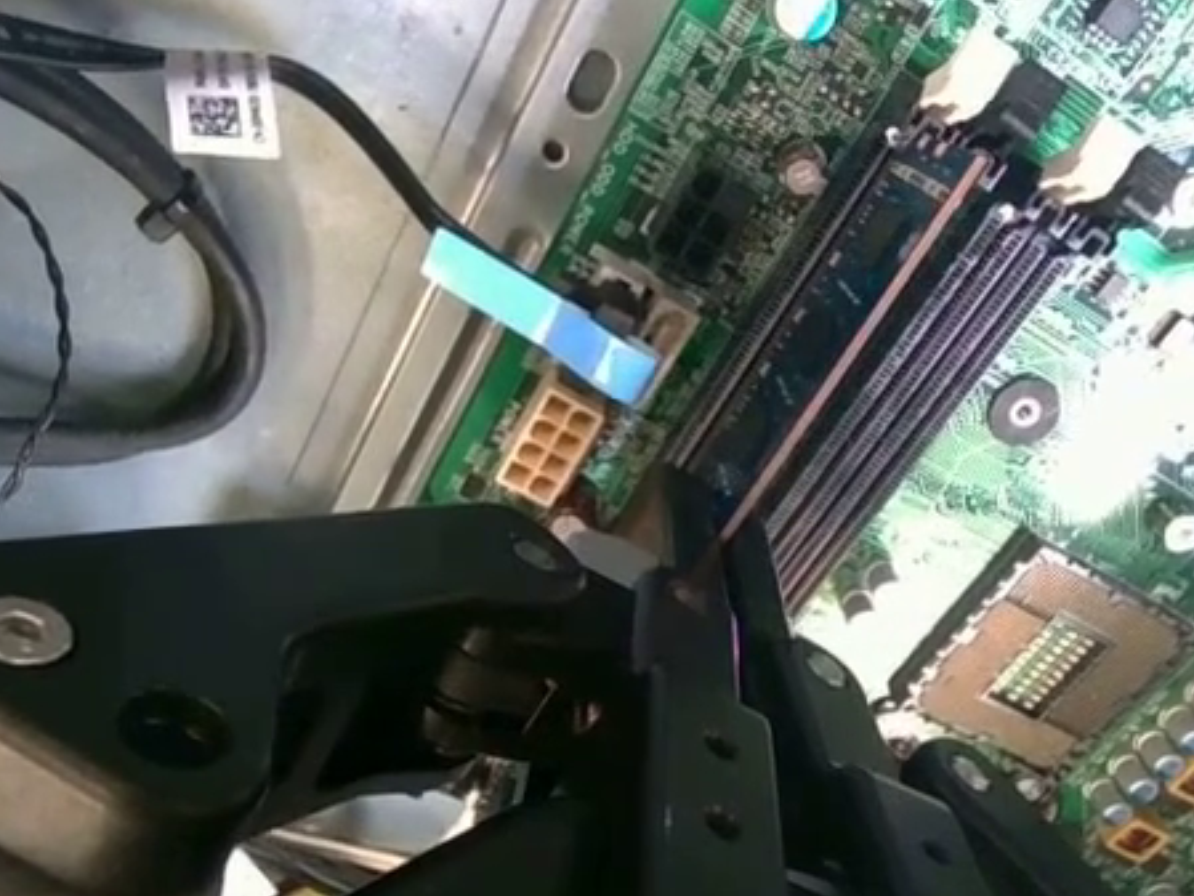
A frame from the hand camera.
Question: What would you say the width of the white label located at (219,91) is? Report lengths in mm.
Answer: I'd put it at 13 mm.

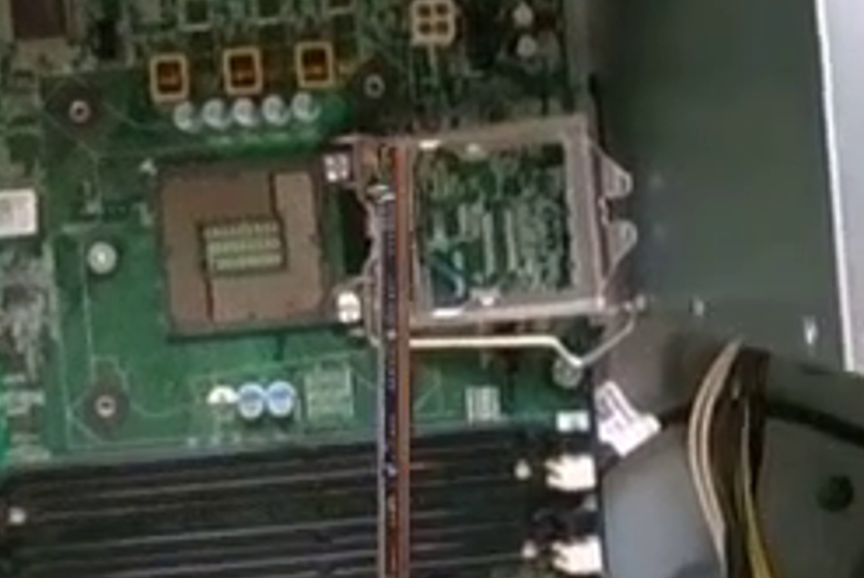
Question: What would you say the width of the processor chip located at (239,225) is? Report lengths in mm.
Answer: I'd put it at 41 mm.

